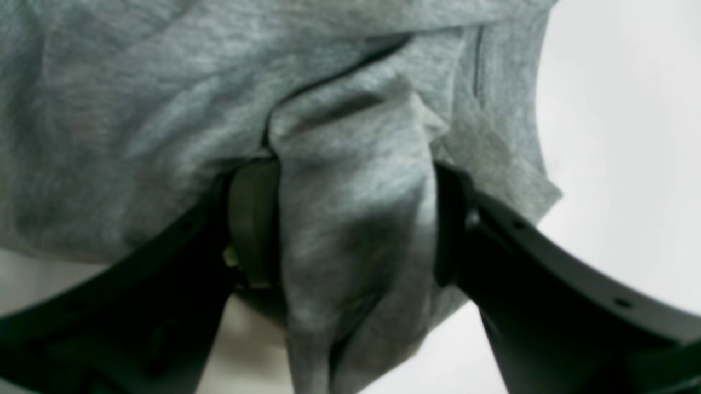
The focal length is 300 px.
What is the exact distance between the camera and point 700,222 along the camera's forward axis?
0.608ft

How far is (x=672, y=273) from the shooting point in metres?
0.19

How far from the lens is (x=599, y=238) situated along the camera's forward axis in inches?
6.93

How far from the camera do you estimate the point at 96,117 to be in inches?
3.41

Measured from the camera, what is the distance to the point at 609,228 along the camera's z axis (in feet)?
0.58

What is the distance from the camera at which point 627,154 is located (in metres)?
0.17
